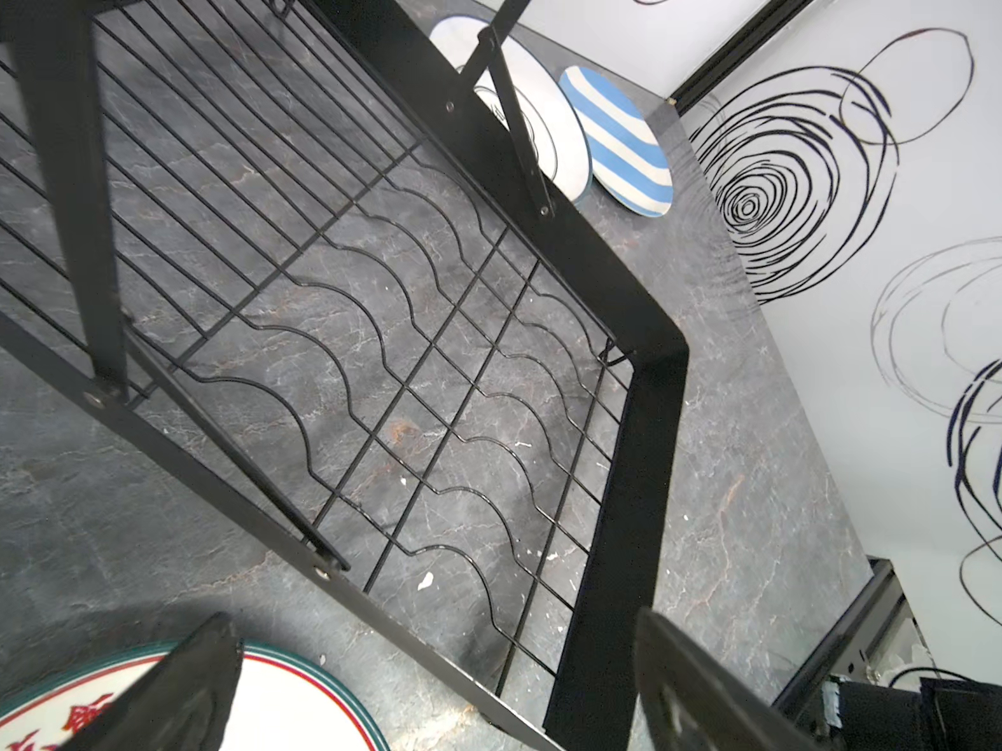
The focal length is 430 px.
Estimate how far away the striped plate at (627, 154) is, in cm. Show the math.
Physical size ≈ 20.2 cm
Edges: (580, 67), (654, 216)
Apparent size = √((654 - 580)² + (216 - 67)²) = 166 px
Distance from the camera = focal length × physical size / apparent size = 430 × 20.2 / 166 = 52.3 cm
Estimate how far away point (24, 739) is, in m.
0.139
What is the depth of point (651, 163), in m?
0.561
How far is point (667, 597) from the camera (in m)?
0.340
